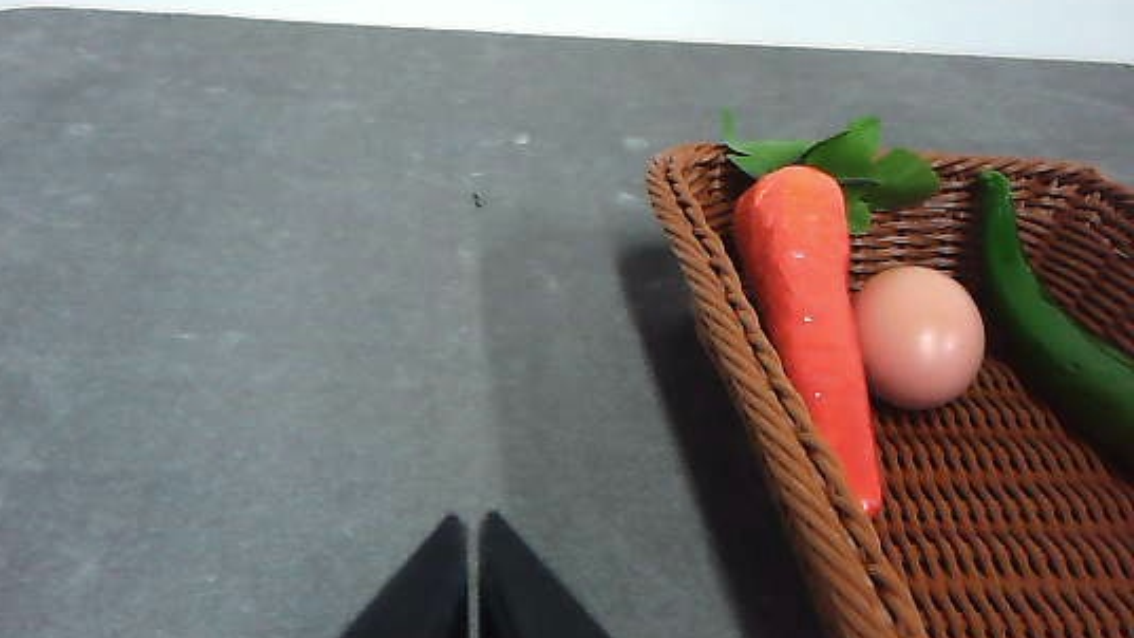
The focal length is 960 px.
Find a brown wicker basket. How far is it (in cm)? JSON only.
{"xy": [797, 522], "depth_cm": 21.9}
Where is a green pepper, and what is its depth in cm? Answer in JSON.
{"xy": [1061, 341], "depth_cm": 33.5}
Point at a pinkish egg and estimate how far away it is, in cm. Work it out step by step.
Pixel: (921, 336)
Edges: (908, 267), (936, 406)
Span in pixels = sqrt((936 - 908)^2 + (406 - 267)^2) = 142 px
Real span ≈ 5.0 cm
Distance = focal length * real span / span in pixels = 960 * 5.0 / 142 = 33.8 cm
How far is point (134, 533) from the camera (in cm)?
28.0
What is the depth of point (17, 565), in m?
0.27
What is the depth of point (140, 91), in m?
0.57
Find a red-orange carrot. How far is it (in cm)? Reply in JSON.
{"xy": [816, 311], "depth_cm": 31.5}
